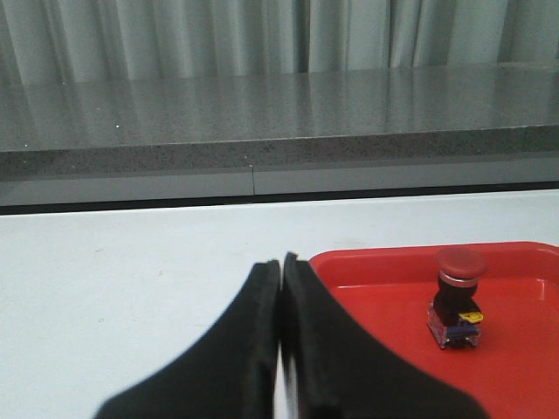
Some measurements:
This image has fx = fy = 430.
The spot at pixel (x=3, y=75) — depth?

approximately 1103mm

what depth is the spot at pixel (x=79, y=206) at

approximately 634mm

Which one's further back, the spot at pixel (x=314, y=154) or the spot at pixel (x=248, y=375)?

the spot at pixel (x=314, y=154)

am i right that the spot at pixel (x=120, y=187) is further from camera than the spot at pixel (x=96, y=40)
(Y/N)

N

